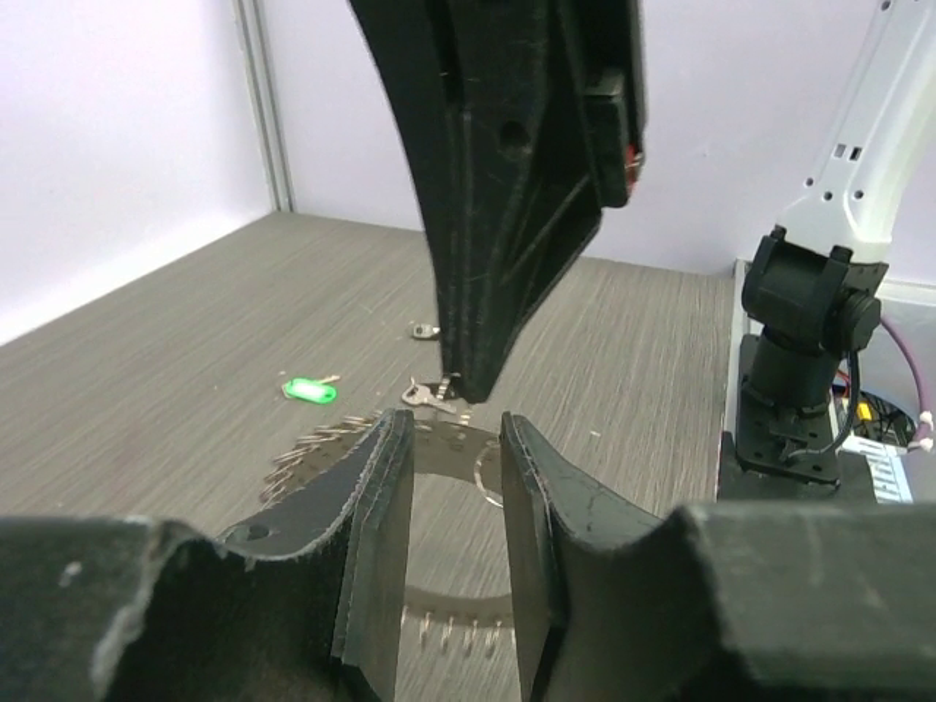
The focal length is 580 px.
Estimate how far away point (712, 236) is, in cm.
72.5
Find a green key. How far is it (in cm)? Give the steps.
Location: (309, 391)
Opposite edges: (282, 385), (336, 396)
Size in the image = sqrt((336 - 282)^2 + (396 - 385)^2) = 55 px
Real size: about 5.2 cm
Depth = focal length * real size / size in the image = 580 * 5.2 / 55 = 54.8 cm
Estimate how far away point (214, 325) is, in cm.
62.0
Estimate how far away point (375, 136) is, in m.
0.843
